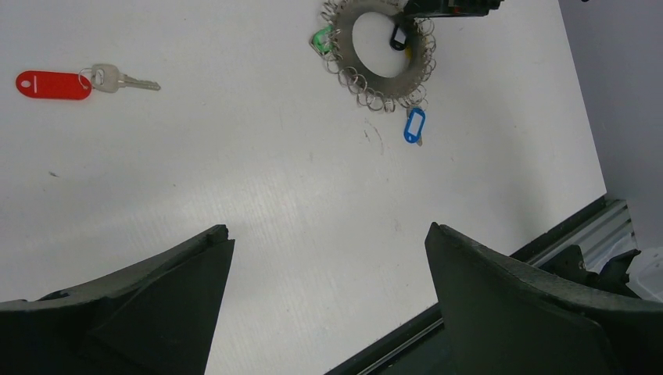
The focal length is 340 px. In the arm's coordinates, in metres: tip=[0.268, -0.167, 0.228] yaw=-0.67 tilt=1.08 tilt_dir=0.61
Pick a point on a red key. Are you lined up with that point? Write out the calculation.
Red key: at (40, 85)
Spot straight below the gripper: (235, 233)
Error right in the picture ~ -0.161 m
Error up in the picture ~ 0.116 m
Picture right, in the arm's axes = (cos(yaw), sin(yaw)) = (cos(-0.67), sin(-0.67)) = (0.784, -0.621)
Picture up, in the arm's axes = (-sin(yaw), cos(yaw)) = (0.621, 0.784)
Move = error right * picture right + error up * picture up = -0.161 * (0.784, -0.621) + 0.116 * (0.621, 0.784) = (-0.054, 0.191) m
New position = tip + move = (0.268, -0.167) + (-0.054, 0.191) = (0.214, 0.024) m
Length of the move = sqrt((-0.054)**2 + 0.191**2) = 0.198 m
Lined up (within 0.02 m)? 0.198 >= 0.02, so no
